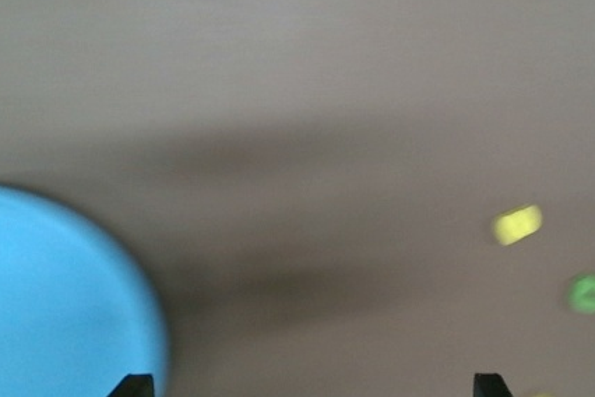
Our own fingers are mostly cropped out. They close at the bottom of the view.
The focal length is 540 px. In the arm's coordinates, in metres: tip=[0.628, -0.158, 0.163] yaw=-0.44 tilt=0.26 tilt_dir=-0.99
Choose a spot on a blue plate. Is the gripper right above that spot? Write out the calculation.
Blue plate: pixel (27, 311)
Where the gripper would land: (269, 224)
Error right in the image ≈ -0.135 m
Error up in the image ≈ -0.035 m
Image right, in the arm's axes = (cos(yaw), sin(yaw)) = (cos(-0.44), sin(-0.44)) = (0.905, -0.426)
Image up, in the arm's axes = (-sin(yaw), cos(yaw)) = (0.426, 0.905)
Move = error right * image right + error up * image up = -0.135 * (0.905, -0.426) + (-0.035) * (0.426, 0.905) = (-0.137, 0.026) m
New position = tip + move = (0.628, -0.158) + (-0.137, 0.026) = (0.491, -0.132) m
Length of the move = sqrt((-0.137)^2 + 0.026^2) = 0.139 m
Lined up (within 0.02 m)? 0.139 >= 0.02, so no
